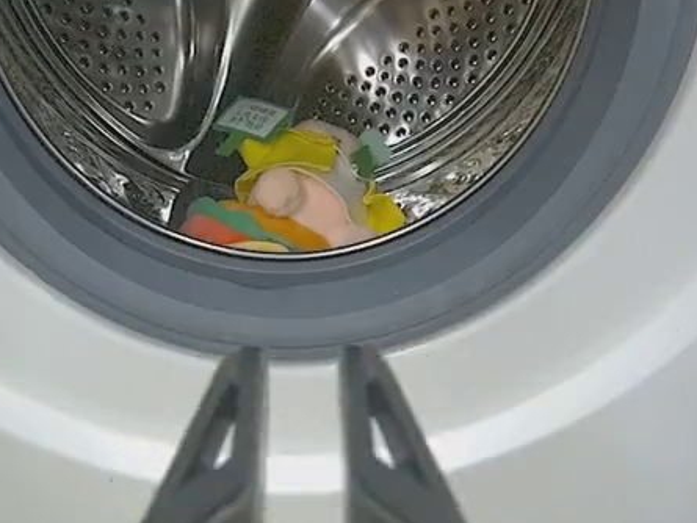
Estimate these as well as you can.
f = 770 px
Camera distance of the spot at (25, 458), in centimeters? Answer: 40.6
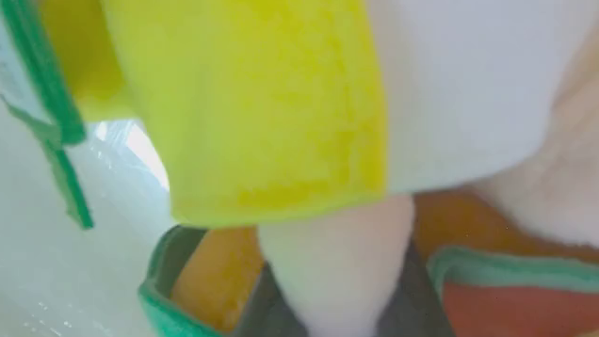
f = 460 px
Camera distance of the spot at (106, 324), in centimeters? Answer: 18.9
